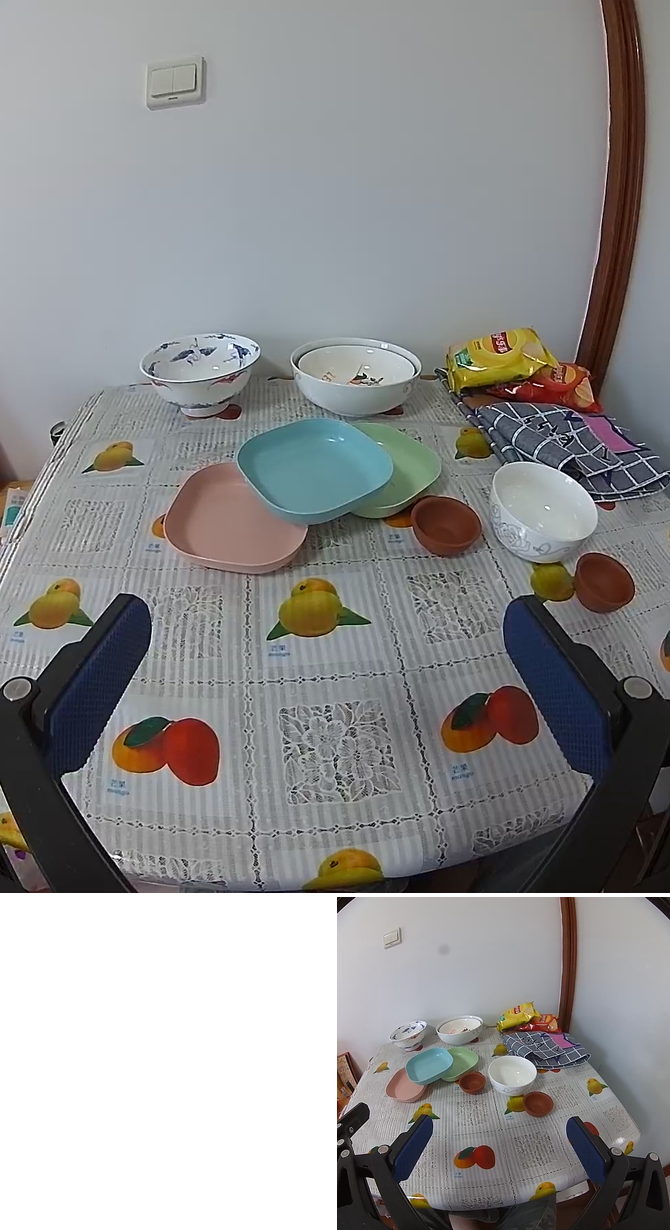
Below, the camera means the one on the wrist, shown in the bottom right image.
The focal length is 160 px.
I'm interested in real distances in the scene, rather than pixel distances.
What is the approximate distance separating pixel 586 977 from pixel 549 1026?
30.8 centimetres

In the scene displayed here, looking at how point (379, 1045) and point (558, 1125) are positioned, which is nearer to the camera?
point (558, 1125)

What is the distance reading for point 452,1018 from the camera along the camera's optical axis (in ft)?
2.218

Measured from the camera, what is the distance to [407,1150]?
0.068m

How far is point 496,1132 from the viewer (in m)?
0.317

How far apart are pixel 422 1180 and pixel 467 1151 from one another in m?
0.116

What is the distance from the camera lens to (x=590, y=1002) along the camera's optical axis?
23.04 inches

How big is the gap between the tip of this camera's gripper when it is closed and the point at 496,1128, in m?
0.223

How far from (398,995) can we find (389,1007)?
7.5 cm

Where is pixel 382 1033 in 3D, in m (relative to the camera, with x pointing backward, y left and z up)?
(-0.637, 0.629, 0.167)

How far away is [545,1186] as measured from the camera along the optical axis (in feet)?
0.715

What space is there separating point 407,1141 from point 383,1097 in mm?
451

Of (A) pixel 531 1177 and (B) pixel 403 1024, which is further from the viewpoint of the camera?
(B) pixel 403 1024

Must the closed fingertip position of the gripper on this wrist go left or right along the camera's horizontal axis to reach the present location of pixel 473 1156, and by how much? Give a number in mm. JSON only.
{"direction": "left", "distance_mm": 57}

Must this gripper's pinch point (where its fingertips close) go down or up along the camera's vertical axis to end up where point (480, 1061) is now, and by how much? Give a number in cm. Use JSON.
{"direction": "up", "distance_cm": 4.9}

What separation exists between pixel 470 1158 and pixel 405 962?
77.5cm

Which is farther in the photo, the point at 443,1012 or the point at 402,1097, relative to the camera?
the point at 443,1012

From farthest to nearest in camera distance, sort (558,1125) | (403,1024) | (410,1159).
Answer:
(403,1024), (558,1125), (410,1159)

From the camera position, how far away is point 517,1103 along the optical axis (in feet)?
1.258

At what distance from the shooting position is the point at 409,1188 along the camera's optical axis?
0.195 metres

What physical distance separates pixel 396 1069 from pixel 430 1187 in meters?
0.438

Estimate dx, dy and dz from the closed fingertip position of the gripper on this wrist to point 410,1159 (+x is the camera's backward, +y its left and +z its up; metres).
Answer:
(0.059, 0.053, -0.012)

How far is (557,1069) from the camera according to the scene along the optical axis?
482mm

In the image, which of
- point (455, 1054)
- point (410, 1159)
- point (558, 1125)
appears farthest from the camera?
point (455, 1054)

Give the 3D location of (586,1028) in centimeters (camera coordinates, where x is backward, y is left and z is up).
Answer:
(-65.7, -38.8, 16.7)

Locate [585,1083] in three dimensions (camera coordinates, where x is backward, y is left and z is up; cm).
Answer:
(-43.3, -24.9, -5.8)

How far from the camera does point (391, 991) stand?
0.549 metres
